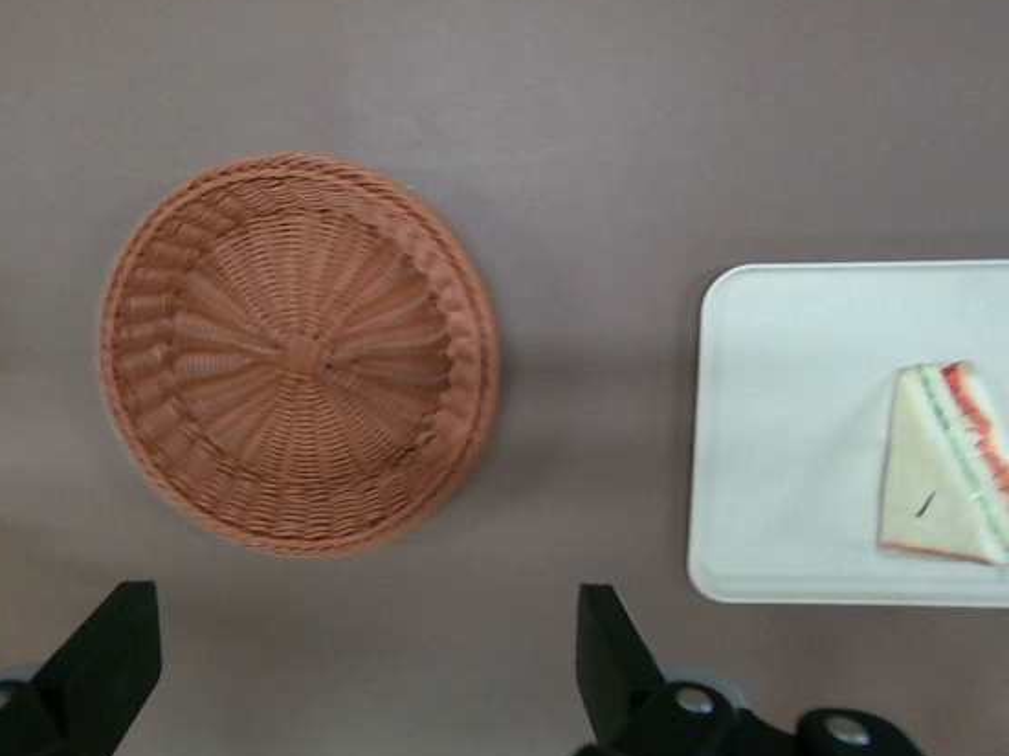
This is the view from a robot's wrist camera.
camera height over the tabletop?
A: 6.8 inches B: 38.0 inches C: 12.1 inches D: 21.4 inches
D
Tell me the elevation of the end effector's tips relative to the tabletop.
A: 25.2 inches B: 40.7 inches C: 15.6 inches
C
